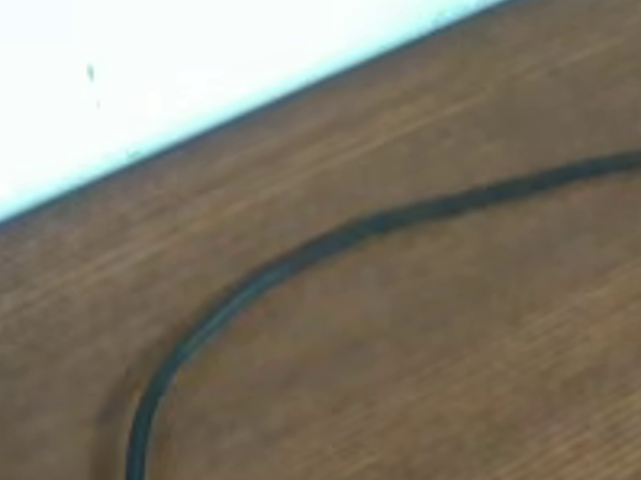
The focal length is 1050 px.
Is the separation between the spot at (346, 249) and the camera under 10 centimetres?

no

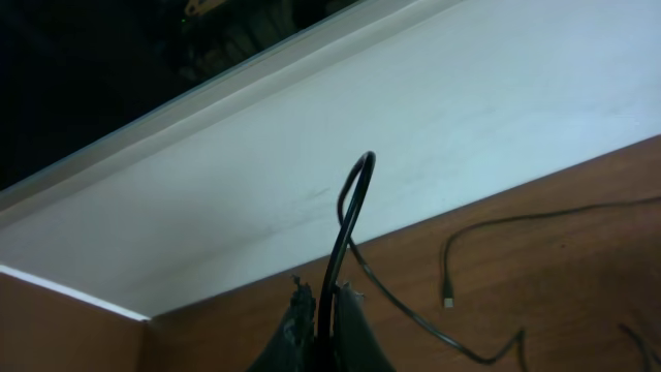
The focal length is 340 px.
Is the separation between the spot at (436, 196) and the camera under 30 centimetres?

no

